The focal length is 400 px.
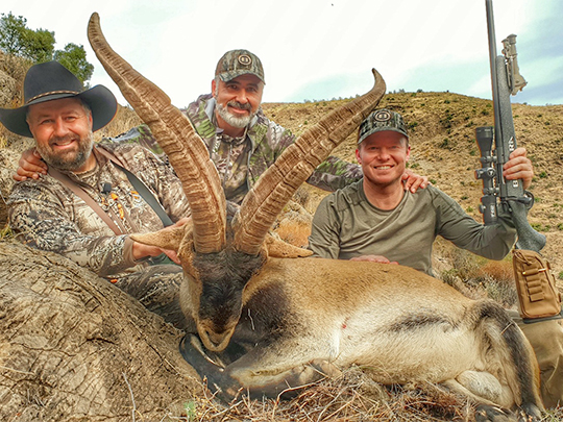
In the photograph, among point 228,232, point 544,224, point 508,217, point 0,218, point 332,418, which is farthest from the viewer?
point 544,224

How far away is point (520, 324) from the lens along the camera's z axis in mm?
4006

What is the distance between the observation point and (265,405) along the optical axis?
105 inches

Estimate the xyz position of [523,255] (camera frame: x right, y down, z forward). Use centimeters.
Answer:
(218, 40, 361)

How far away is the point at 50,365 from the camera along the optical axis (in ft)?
7.67

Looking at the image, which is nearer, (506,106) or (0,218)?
(506,106)

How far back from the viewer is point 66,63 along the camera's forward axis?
1719 centimetres

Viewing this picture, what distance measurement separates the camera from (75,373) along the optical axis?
7.86ft

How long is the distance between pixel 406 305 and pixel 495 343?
0.80 meters

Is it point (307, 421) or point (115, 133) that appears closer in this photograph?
point (307, 421)

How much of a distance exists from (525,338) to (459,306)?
0.58m

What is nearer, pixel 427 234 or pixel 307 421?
pixel 307 421

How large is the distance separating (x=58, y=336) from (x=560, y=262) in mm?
25121

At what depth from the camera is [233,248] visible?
3.10 metres

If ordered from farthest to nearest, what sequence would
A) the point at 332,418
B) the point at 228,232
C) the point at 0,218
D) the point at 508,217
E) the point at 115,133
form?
1. the point at 115,133
2. the point at 0,218
3. the point at 508,217
4. the point at 228,232
5. the point at 332,418

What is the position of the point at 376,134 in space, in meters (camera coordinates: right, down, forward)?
(1.12, -0.89, 4.73)

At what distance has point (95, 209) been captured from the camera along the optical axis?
13.4 ft

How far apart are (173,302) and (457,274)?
11438 millimetres

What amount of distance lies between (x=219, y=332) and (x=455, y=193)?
27.8m

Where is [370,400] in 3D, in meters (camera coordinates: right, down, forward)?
(0.62, 1.32, 2.80)

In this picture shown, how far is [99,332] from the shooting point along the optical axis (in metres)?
2.65

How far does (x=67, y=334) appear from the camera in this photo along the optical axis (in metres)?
2.50

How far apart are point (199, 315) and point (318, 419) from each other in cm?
113
